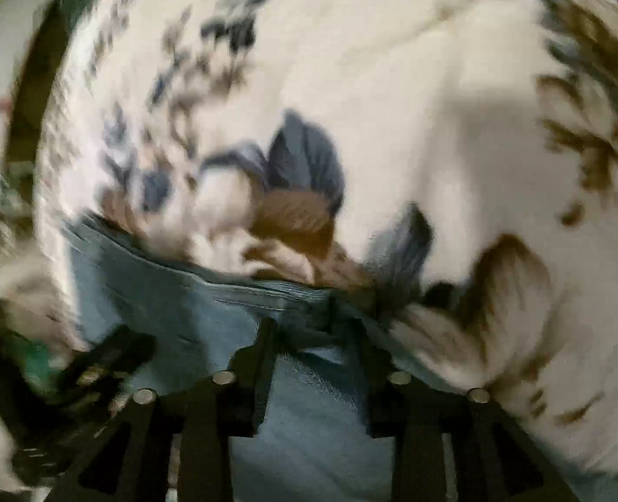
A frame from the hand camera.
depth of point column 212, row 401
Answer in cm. 6.6 centimetres
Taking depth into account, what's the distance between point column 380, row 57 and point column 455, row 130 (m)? 0.057 metres
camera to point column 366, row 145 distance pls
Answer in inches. 5.0 inches
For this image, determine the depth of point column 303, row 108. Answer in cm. 13.9 centimetres
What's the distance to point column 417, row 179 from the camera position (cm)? 11.9 centimetres
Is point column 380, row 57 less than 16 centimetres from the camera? yes
